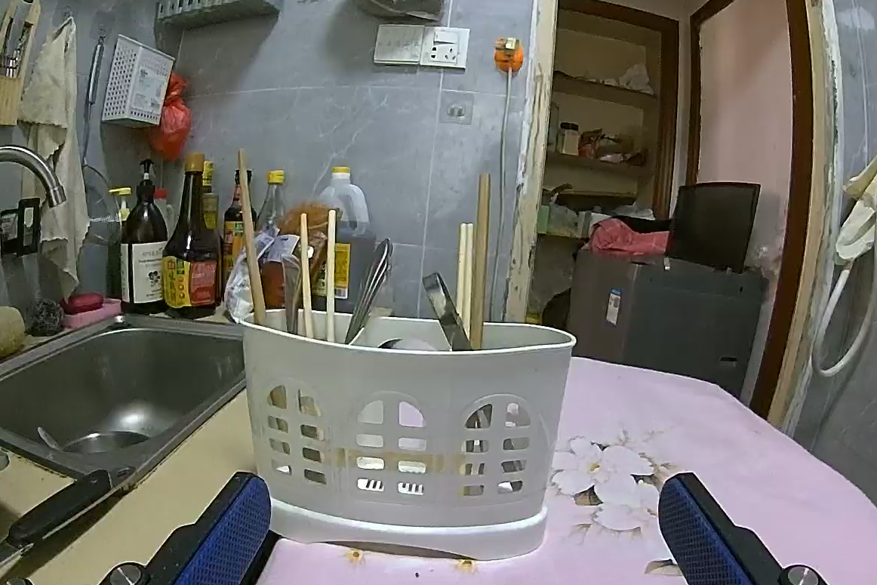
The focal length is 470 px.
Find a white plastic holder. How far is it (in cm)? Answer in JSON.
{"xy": [429, 450], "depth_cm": 23.4}
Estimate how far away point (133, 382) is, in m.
0.591
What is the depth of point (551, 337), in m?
0.270
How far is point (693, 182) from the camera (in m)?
1.769
